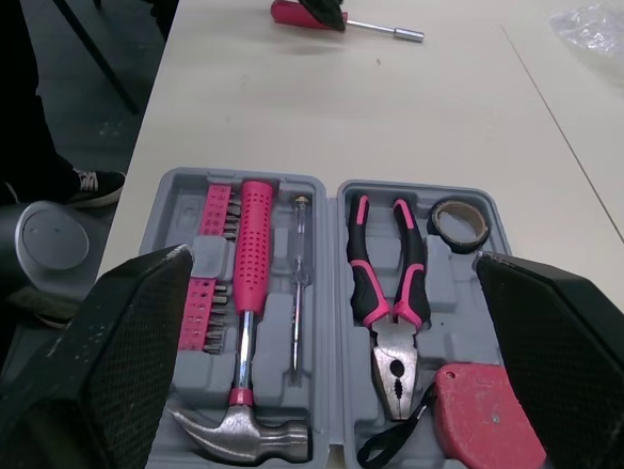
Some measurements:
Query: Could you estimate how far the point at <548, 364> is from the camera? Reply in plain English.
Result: The point at <548, 364> lies at roughly 73 millimeters from the camera.
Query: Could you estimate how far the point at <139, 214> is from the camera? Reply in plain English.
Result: The point at <139, 214> lies at roughly 302 millimeters from the camera.
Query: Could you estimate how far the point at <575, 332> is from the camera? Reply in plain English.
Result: The point at <575, 332> lies at roughly 65 millimeters from the camera.
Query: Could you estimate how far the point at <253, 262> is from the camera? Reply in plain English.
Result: The point at <253, 262> lies at roughly 266 millimeters from the camera.
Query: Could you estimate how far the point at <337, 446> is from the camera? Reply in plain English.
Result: The point at <337, 446> lies at roughly 216 millimeters from the camera.
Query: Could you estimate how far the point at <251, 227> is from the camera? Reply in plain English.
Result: The point at <251, 227> lies at roughly 283 millimeters from the camera.
